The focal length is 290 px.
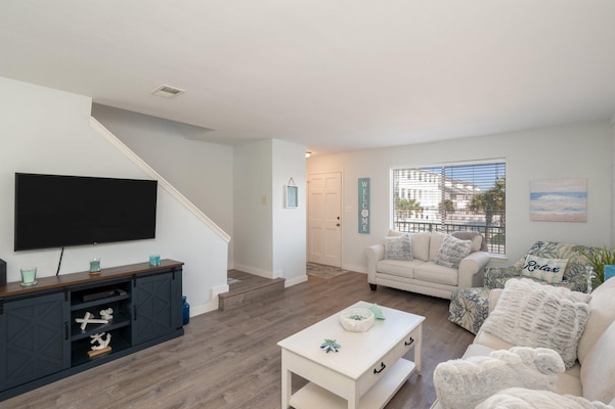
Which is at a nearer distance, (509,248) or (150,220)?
(150,220)

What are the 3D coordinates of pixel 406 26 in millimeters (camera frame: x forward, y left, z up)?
(1718, -577, 1041)

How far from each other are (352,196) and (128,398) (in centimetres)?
479

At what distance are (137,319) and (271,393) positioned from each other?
1.53 m

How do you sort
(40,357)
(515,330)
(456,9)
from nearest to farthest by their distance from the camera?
(456,9)
(515,330)
(40,357)

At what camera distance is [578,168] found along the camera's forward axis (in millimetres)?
3887

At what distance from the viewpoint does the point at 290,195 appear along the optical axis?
5.06 metres

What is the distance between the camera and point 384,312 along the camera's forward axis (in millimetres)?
2533

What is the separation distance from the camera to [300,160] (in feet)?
17.3

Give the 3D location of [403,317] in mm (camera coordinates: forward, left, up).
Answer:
(2438, -805, -951)

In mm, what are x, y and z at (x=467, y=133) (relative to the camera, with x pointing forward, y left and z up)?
(4419, -2390, 1065)

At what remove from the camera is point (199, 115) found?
344 centimetres

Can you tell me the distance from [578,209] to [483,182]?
1.18 m

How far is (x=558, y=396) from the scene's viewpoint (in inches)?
31.7

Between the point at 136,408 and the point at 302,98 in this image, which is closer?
the point at 136,408

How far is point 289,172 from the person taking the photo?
505 centimetres

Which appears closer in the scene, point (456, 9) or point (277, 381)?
point (456, 9)

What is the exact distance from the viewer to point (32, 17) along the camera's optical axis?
1.60 metres

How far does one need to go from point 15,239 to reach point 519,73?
4298 millimetres

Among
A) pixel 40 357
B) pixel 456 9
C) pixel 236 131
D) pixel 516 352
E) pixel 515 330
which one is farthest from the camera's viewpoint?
pixel 236 131

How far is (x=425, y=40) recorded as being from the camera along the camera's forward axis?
73.5 inches

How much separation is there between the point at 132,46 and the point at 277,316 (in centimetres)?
309

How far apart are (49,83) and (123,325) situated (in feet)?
7.51
